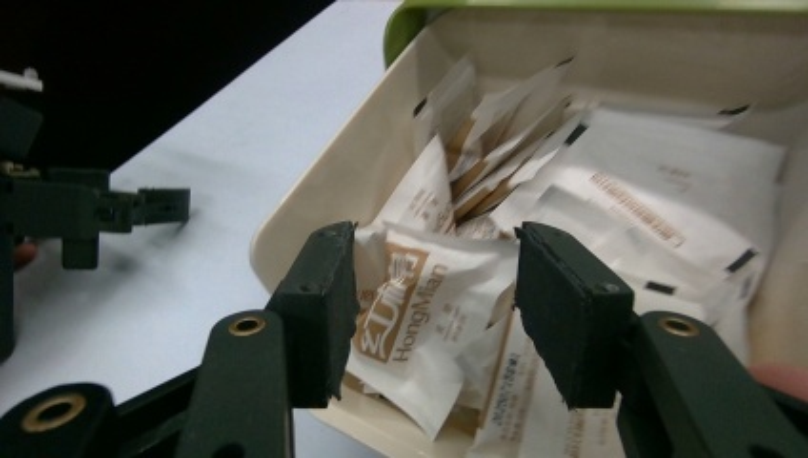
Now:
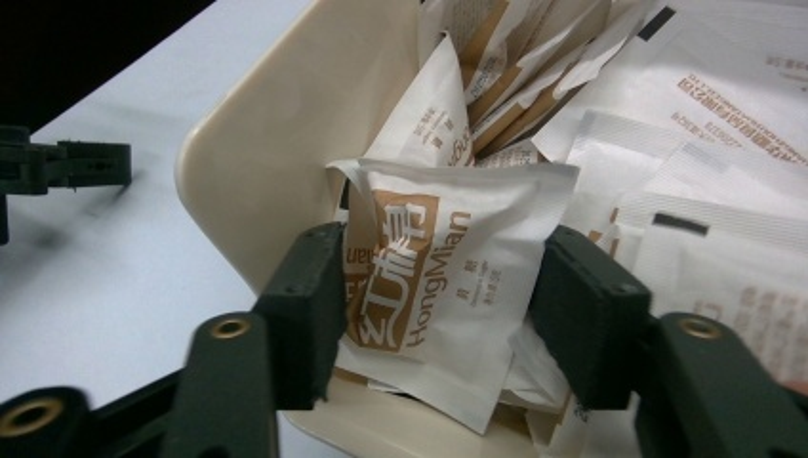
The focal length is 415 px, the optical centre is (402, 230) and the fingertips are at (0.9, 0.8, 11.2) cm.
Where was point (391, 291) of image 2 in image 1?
[386, 313]
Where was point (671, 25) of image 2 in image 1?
[585, 137]
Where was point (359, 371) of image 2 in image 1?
[359, 375]
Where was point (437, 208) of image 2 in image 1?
[425, 260]
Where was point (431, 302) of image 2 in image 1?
[416, 330]
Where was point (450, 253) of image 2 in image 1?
[432, 294]
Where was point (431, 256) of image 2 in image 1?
[417, 293]
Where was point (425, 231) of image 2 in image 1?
[414, 274]
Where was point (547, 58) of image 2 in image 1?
[507, 155]
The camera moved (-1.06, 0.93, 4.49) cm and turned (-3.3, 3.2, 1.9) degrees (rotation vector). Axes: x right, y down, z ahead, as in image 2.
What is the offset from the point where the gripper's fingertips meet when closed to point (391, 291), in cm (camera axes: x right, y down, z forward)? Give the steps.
Match in image 1: (386, 313)
Lens distortion: small
Without the rotation = (386, 313) rotated by (3.3, -3.2, -1.9) degrees = (365, 290)
Shift in x = 365 - 391 = -26 px
Pixels from centre = 365 - 402 = -37 px
Depth = (focal length * move right - pixels from centre * move ahead) / shift = (415 * (-1.06) - (-37) * 4.49) / (-26) = (-439.9 - (-166.13)) / (-26) = -273.77 / (-26) = 10.5 cm
Right of the camera = (x - centre x) * depth / focal length = (391 - 402) * 10.5 / 415 = -0.3 cm
Down from the camera = (y - centre y) * depth / focal length = (291 - 230) * 10.5 / 415 = 1.5 cm
Offset = (right, down, depth) - fingertips = (-0.3, 1.5, 10.5) - (0.9, 0.8, 11.2) = (-1.2, 0.7, -0.7) cm
Would closing now pinch that exact spot? yes
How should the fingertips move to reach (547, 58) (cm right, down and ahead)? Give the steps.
Match in image 1: (507, 155)
Lens distortion: small
Without the rotation = (507, 155) rotated by (3.3, -3.2, -1.9) degrees = (481, 128)
Shift in y = 128 - 58 = 70 px
Pixels from centre = 128 - 230 = -102 px
Depth = (focal length * move down - pixels from centre * move ahead) / shift = (415 * 0.93 - (-102) * 4.49) / 70 = (385.95 - (-457.98)) / 70 = 843.93 / 70 = 12.1 cm
Right of the camera = (x - centre x) * depth / focal length = (547 - 402) * 12.1 / 415 = 4.2 cm
Down from the camera = (y - centre y) * depth / focal length = (58 - 230) * 12.1 / 415 = -5.0 cm
Offset = (right, down, depth) - fingertips = (4.2, -5.0, 12.1) - (0.9, 0.8, 11.2) = (3.3, -5.8, 0.9) cm
Would closing now pinch that exact spot? no
